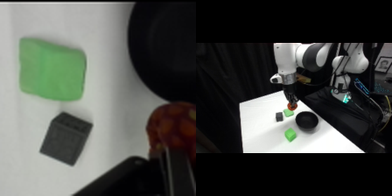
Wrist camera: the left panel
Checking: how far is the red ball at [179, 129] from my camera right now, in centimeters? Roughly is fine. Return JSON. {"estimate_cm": 12}
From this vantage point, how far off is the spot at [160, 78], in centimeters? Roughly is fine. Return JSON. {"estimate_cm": 31}
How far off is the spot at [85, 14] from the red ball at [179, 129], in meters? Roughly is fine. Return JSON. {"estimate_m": 0.27}
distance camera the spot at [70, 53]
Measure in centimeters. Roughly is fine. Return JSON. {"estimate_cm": 32}
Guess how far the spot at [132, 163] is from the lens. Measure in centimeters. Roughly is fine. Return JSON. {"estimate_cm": 11}
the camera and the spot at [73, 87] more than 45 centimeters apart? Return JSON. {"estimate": false}
